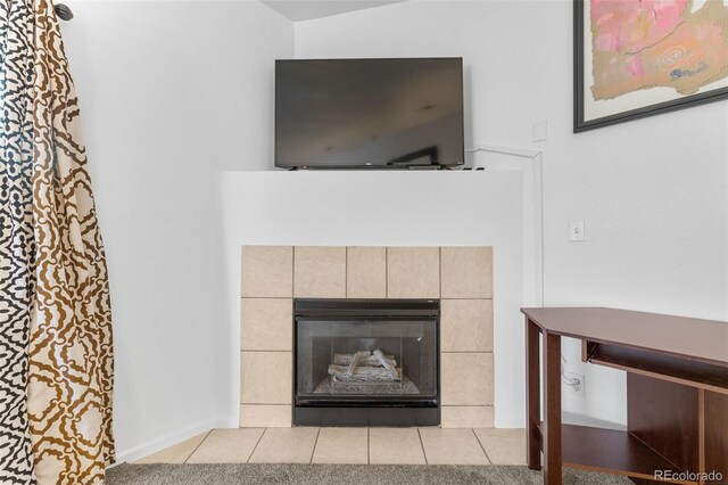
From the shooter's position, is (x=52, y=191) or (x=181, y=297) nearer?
(x=52, y=191)

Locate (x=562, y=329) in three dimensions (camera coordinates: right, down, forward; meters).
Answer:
(0.68, 0.30, 1.33)

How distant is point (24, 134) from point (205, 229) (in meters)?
0.83

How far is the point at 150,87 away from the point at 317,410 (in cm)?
181

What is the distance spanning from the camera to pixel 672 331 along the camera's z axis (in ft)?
4.28

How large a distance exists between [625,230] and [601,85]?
27.3 inches

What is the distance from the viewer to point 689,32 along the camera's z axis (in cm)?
156

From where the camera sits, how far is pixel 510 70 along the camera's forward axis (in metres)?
2.19

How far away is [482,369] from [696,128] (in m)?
1.42

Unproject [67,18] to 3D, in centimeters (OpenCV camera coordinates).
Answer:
(-116, -87, 152)

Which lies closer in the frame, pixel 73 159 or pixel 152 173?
pixel 73 159

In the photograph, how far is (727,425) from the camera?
124 centimetres

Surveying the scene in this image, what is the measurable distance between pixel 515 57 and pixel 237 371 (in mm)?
2306

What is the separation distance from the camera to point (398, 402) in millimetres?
2064

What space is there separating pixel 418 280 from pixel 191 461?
1.35 meters

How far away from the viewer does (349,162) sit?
2262 millimetres

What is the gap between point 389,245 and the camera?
2.08 metres

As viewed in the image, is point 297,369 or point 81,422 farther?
point 297,369

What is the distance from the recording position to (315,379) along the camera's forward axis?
210 cm

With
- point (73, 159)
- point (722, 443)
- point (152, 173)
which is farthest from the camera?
point (152, 173)

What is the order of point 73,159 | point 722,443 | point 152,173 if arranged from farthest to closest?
point 152,173
point 73,159
point 722,443

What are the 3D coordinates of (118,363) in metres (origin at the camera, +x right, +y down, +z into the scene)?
(-1.08, 0.54, 1.72)

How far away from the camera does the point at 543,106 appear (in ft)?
6.82
